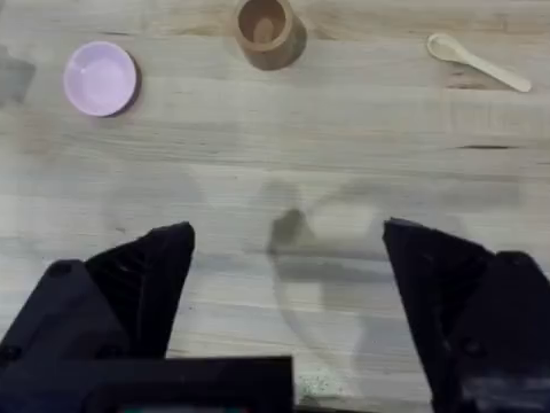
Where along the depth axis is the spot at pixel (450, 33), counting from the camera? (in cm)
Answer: approx. 41.9 cm
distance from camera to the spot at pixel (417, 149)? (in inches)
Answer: approx. 16.6 in
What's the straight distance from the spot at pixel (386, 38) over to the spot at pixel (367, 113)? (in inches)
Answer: approx. 3.1 in
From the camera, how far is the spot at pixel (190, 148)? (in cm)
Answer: approx. 44.7 cm
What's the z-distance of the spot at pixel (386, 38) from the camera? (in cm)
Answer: approx. 42.5 cm
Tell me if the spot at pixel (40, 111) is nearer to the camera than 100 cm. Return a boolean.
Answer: true
